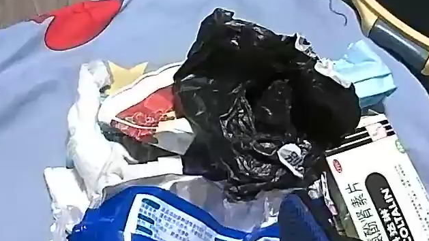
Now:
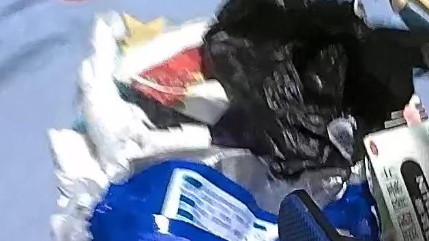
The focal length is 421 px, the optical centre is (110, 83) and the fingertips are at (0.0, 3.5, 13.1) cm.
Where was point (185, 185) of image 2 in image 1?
[143, 206]
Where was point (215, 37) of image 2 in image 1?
[184, 78]
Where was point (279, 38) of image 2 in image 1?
[237, 75]
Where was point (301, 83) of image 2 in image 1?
[253, 114]
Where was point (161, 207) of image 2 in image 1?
[125, 225]
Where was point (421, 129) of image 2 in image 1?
[387, 143]
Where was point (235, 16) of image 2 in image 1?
[199, 58]
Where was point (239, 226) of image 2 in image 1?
[197, 239]
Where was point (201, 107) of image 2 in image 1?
[171, 140]
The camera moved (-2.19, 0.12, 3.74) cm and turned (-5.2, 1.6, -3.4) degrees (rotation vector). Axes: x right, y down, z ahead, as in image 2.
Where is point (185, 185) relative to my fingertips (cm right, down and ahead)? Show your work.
Same point in image 1: (143, 206)
Lens distortion: small
Corrected for the turn = (143, 206) rotated by (5.2, -1.6, 3.4) degrees = (125, 167)
Shift in x = 125 - 185 = -60 px
Pixels from centre = 125 - 110 = 15 px
Depth = (focal length * move right - pixels from centre * move ahead) / shift = (421 * (-2.19) - 15 * 3.74) / (-60) = (-921.99 - 56.1) / (-60) = -978.09 / (-60) = 16.3 cm
Right of the camera ≈ 3.0 cm
Down from the camera ≈ 4.1 cm
From the fingertips = (right, down, depth) - fingertips = (3.0, 4.1, 16.3) - (0.0, 3.5, 13.1) = (3.0, 0.6, 3.2) cm
Between the fingers? no
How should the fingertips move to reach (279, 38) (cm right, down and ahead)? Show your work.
Same point in image 1: (237, 75)
Lens distortion: too large to triangulate
Depth ≈ 21.8 cm
Right of the camera ≈ 9.3 cm
Down from the camera ≈ -2.5 cm
From the fingertips = (right, down, depth) - fingertips = (9.3, -2.5, 21.8) - (0.0, 3.5, 13.1) = (9.3, -6.0, 8.7) cm
Between the fingers? no
